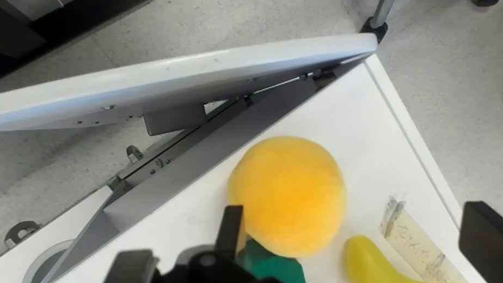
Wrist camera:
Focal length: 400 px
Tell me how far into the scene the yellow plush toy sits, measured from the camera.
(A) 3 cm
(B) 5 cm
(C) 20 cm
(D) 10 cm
(C) 20 cm
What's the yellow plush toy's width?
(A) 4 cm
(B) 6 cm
(B) 6 cm
